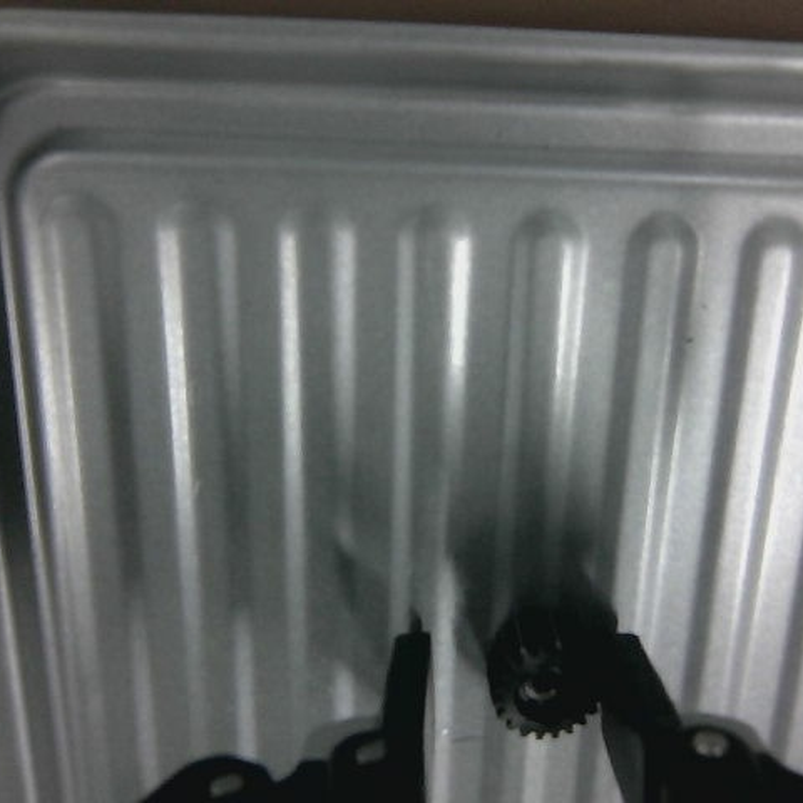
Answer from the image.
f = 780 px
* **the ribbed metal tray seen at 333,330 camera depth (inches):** 5.5
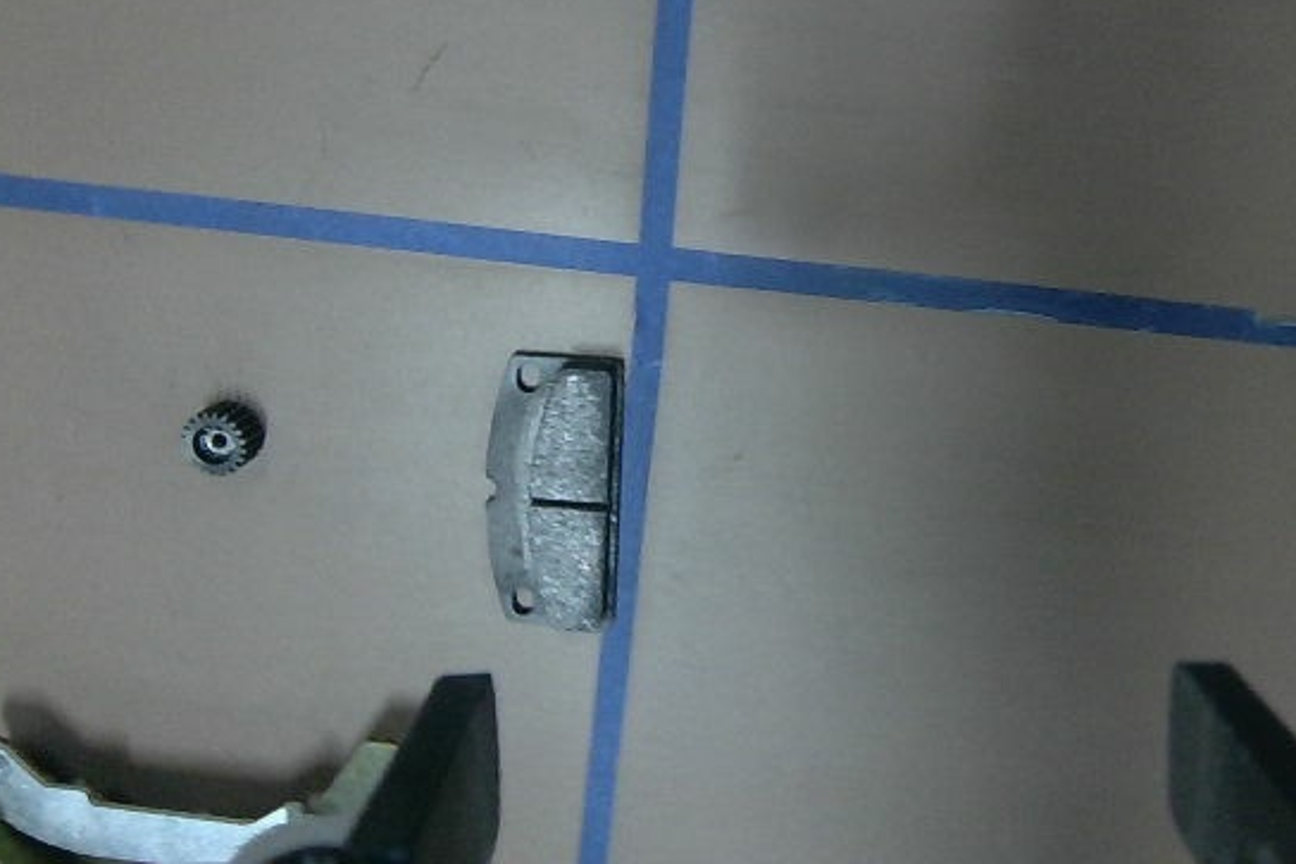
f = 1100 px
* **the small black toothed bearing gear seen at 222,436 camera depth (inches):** 13.5
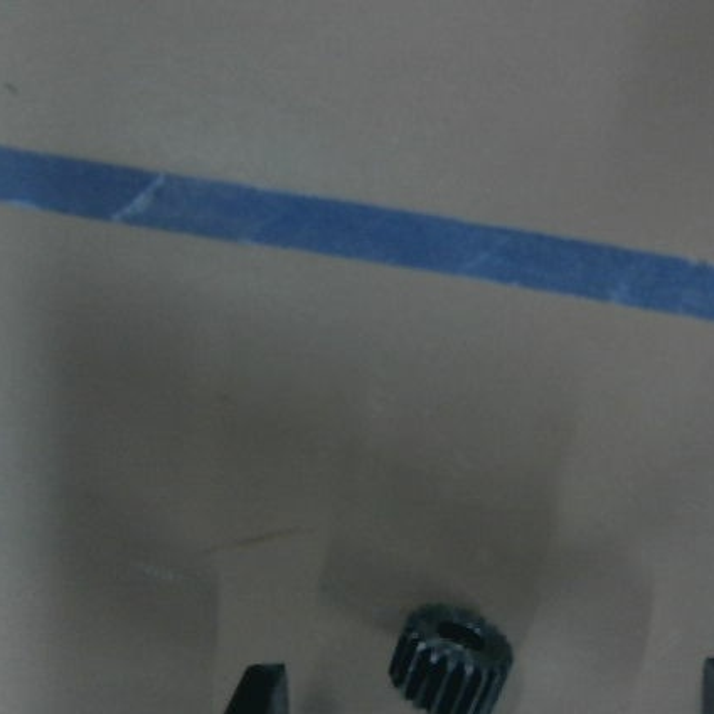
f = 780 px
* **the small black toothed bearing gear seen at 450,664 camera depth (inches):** 5.7
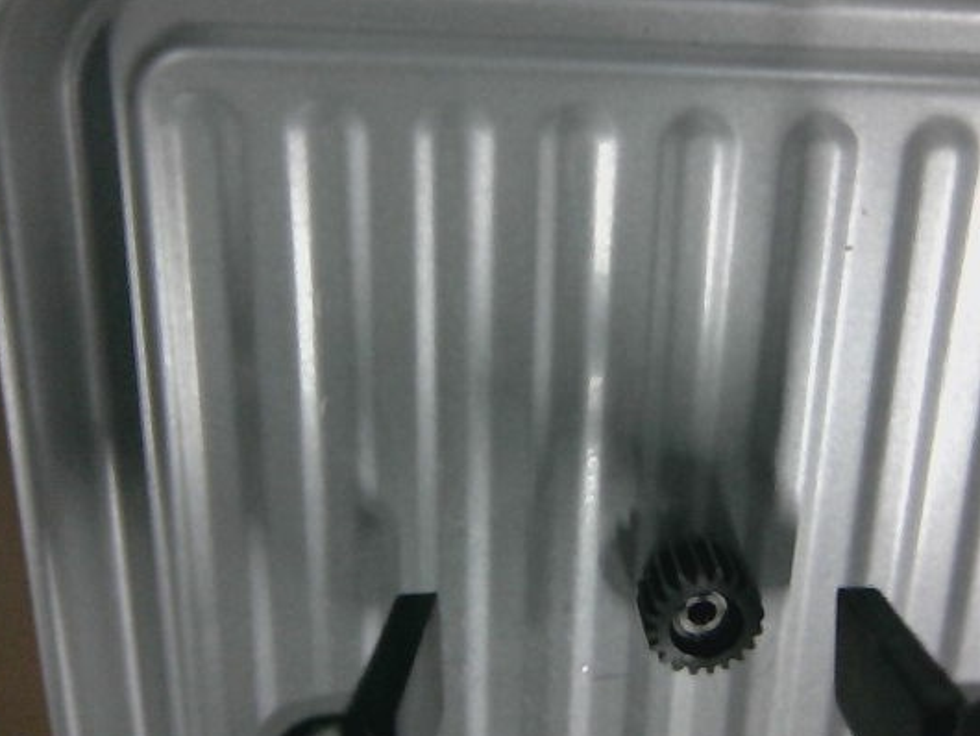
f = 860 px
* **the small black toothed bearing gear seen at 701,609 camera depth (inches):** 6.1
